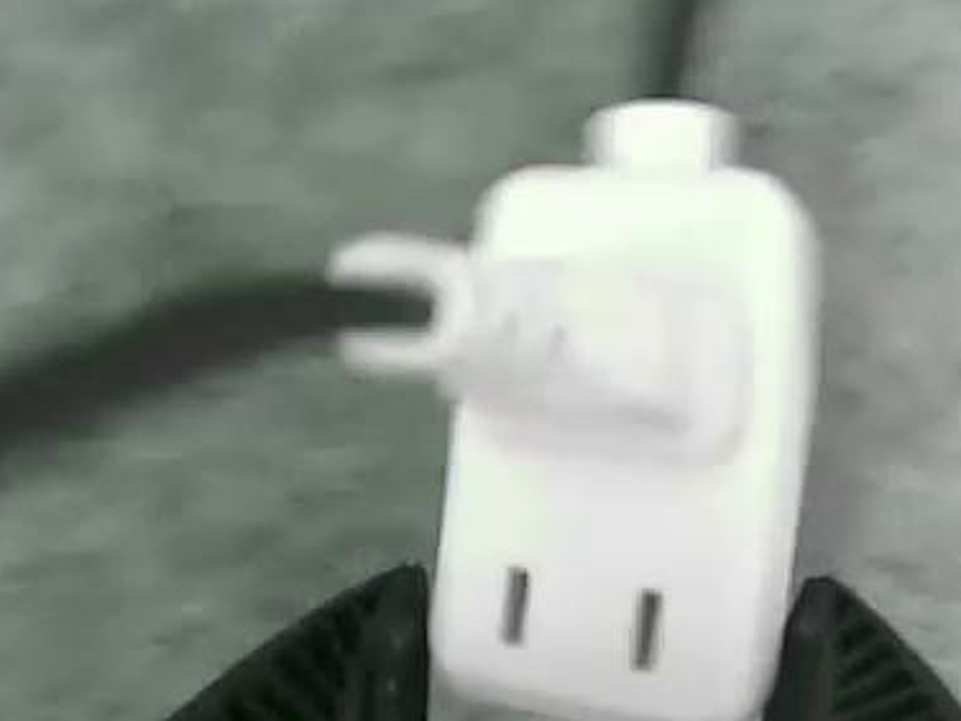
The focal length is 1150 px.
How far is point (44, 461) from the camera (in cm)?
12.0
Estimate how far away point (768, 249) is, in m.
0.106
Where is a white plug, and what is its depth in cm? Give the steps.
Pixel: (596, 515)
Edges: (575, 167), (575, 719)
Apparent span = 719 − 167 = 552 px
Actual span ≈ 5.4 cm
Distance from the camera = focal length × actual span ÷ apparent span = 1150 × 5.4 ÷ 552 = 11.2 cm
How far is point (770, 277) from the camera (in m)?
0.106
